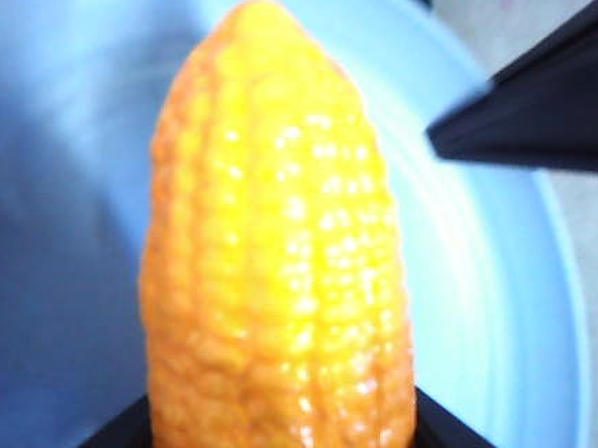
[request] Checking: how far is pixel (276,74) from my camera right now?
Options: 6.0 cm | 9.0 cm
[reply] 9.0 cm
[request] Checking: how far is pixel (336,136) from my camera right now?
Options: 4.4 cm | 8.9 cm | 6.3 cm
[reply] 8.9 cm
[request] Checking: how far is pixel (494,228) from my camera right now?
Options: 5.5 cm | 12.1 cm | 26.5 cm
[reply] 26.5 cm
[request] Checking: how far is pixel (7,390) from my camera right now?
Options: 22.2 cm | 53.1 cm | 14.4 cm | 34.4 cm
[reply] 14.4 cm
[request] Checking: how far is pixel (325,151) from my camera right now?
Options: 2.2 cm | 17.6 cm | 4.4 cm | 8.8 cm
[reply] 8.8 cm
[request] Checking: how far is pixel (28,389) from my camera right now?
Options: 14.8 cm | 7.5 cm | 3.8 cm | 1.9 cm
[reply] 14.8 cm
